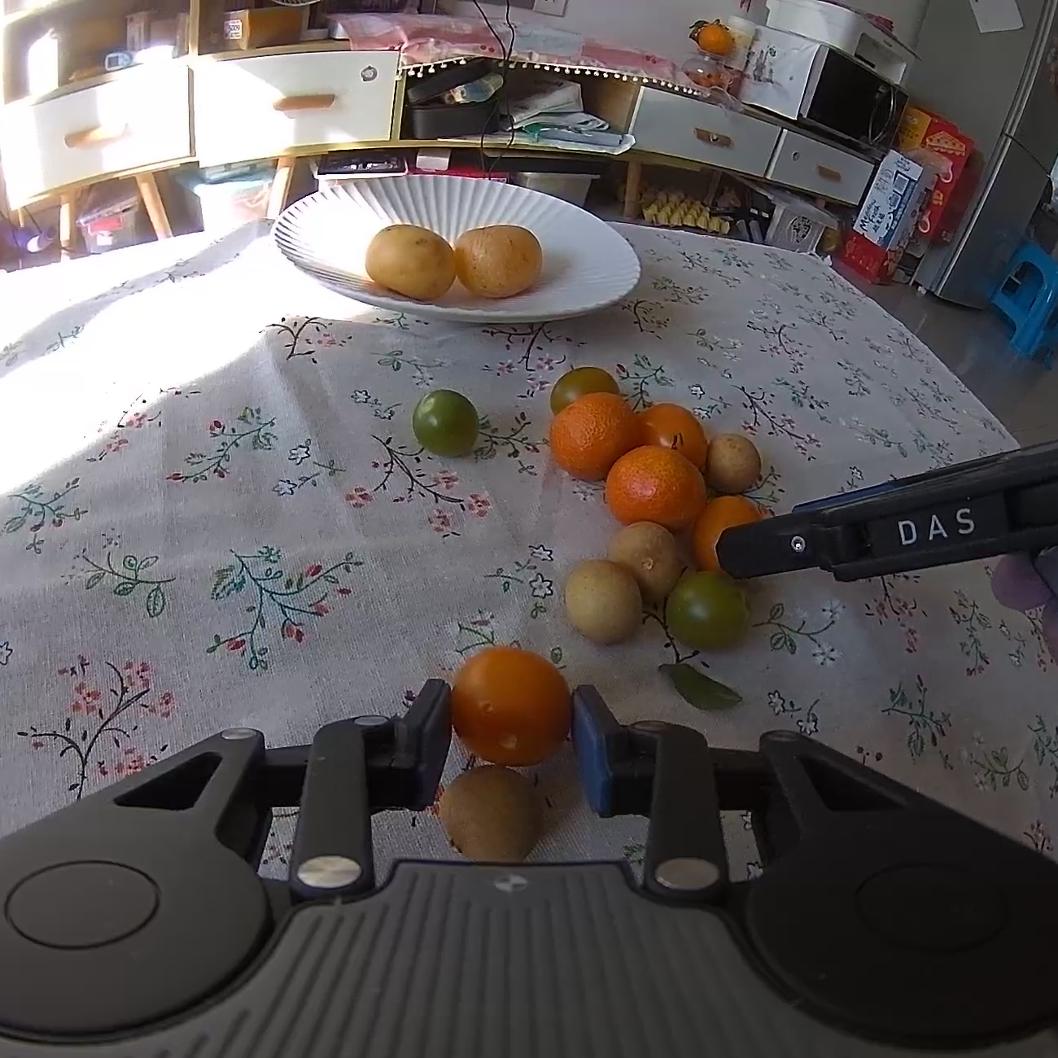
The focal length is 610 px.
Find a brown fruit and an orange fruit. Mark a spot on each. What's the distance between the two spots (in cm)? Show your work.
Brown fruit: pixel (489, 813), depth ≈ 13.9 cm
Orange fruit: pixel (657, 487), depth ≈ 21.4 cm
Offset in the image plane ≈ 10.5 cm
Depth offset = 21.4 − 13.9 = 7.5 cm
Total distance = √(offset in the image plane² + depth offset²) = √(10.5² + 7.5²) = 12.9 cm
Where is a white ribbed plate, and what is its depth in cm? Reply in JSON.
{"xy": [322, 233], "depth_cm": 30.6}
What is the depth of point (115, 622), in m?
0.165
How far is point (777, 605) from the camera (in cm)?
22.0
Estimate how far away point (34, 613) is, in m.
0.158
